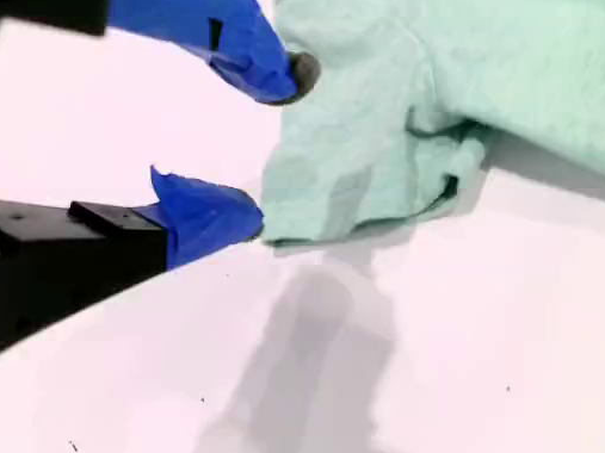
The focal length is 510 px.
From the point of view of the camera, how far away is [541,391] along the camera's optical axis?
4.85 inches

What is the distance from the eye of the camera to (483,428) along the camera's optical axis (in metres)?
0.130

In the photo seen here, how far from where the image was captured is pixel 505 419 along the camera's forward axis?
0.127 m

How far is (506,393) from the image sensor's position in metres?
0.128

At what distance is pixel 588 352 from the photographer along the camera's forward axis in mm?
119

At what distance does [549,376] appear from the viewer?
0.403 ft

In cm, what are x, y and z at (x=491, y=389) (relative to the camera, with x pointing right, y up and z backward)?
(4.7, -4.5, -13.1)

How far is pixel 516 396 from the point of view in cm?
12.7

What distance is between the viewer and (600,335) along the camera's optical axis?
0.388 feet

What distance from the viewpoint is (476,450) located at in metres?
0.129
